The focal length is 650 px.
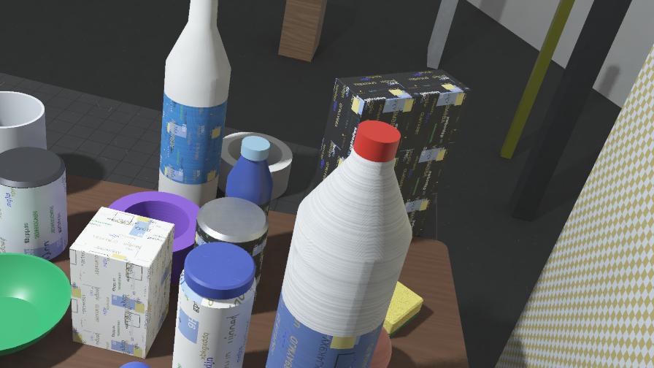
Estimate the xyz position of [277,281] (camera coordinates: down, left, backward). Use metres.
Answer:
(0.114, 0.058, -0.761)

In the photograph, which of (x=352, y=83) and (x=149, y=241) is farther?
(x=352, y=83)

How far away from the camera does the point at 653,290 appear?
730 millimetres

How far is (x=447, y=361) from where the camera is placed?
2.321 ft

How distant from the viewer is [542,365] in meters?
1.00

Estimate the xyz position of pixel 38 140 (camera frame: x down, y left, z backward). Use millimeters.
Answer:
(-51, 336, -759)

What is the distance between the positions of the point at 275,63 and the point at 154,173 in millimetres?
2020

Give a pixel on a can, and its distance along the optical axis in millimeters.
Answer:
[33,202], 662 millimeters

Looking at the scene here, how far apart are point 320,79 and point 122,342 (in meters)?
2.26

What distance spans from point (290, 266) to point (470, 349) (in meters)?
1.25

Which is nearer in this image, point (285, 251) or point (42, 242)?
point (42, 242)

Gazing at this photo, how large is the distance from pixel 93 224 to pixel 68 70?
2.04 metres

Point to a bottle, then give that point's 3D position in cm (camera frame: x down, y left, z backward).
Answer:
[344,260], at (5.3, -1.2, -45.5)

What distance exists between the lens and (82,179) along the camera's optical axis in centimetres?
85.1

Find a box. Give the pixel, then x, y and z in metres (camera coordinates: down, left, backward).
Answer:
[120, 281], at (0.087, 0.185, -0.584)

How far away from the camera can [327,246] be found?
456 mm

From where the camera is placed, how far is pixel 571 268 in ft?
3.23

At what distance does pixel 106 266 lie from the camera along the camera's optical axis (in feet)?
1.89

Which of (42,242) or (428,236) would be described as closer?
(42,242)

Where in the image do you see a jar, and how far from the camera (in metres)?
[214, 307], 0.525 metres

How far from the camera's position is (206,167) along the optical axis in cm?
81.5
